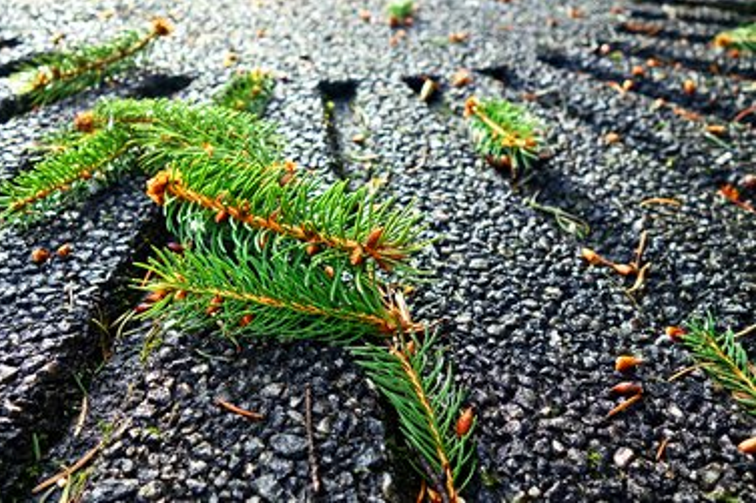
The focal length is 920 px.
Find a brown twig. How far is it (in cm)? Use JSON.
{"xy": [309, 445], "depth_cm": 21.8}
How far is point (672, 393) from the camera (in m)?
0.239
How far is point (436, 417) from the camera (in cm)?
21.7
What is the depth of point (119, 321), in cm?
25.4
